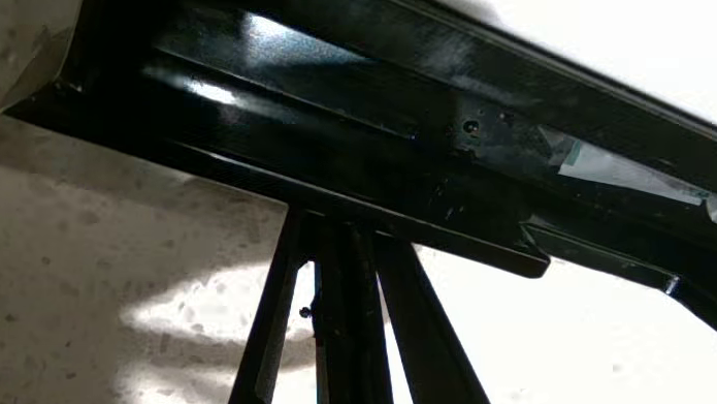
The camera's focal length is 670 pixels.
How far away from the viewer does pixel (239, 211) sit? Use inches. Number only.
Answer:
6.2
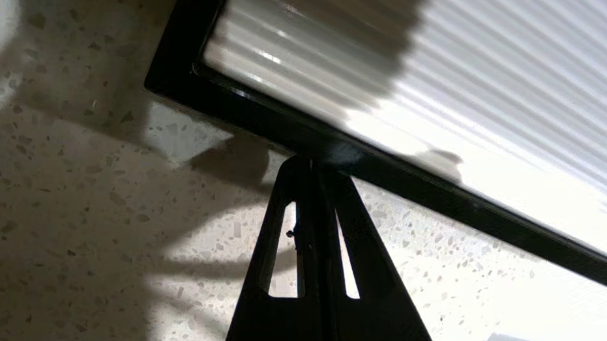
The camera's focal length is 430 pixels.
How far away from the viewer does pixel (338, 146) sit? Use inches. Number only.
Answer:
3.9
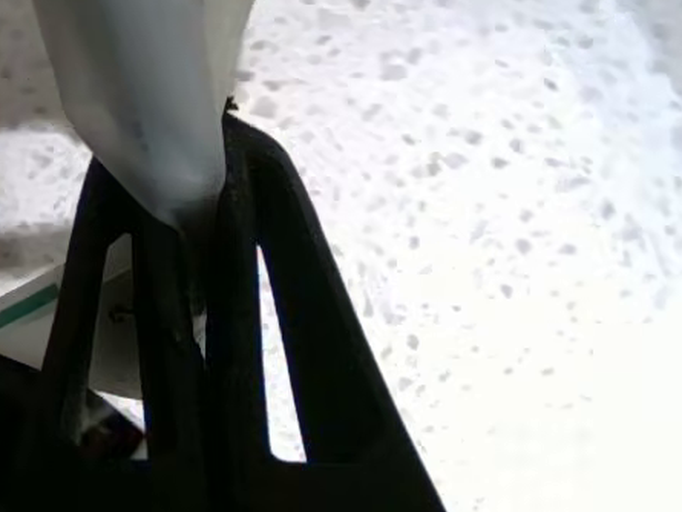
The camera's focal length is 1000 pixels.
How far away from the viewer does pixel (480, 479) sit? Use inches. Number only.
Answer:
11.2
